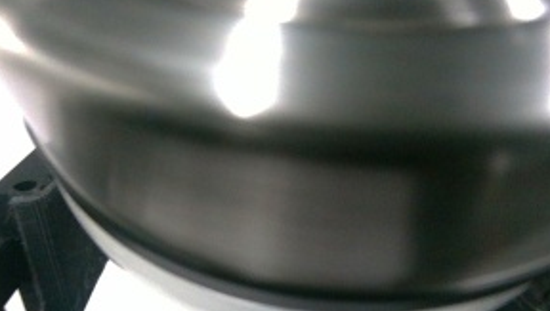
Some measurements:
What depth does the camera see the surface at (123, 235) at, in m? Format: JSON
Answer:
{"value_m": 0.070}
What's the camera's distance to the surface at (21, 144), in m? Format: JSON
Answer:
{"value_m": 0.221}
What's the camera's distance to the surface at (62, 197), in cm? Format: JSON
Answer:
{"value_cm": 7.8}
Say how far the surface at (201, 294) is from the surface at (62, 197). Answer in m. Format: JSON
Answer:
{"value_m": 0.034}
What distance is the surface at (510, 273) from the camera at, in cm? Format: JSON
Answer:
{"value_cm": 6.7}
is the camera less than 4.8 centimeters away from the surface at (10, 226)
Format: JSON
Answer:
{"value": false}
